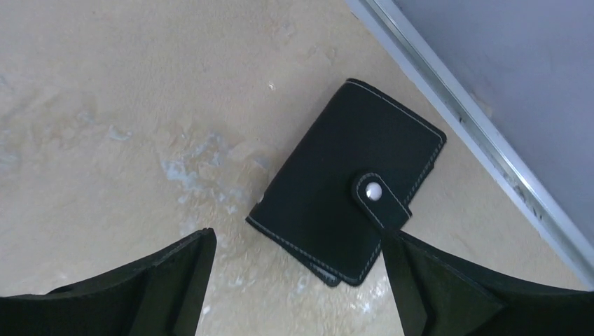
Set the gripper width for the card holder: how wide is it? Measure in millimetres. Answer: 106mm.
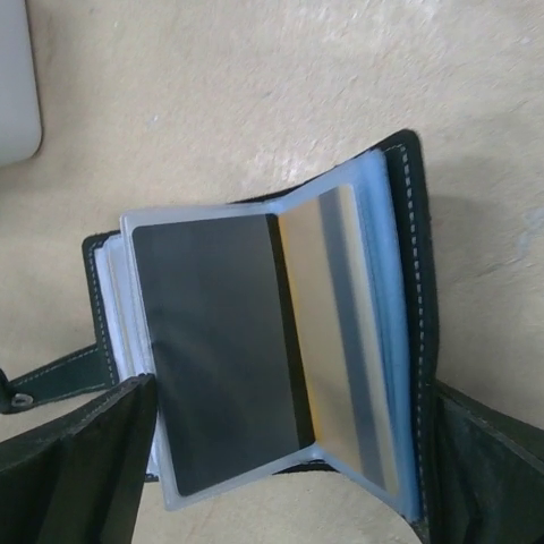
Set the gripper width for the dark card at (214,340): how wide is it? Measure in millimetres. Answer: 43mm.
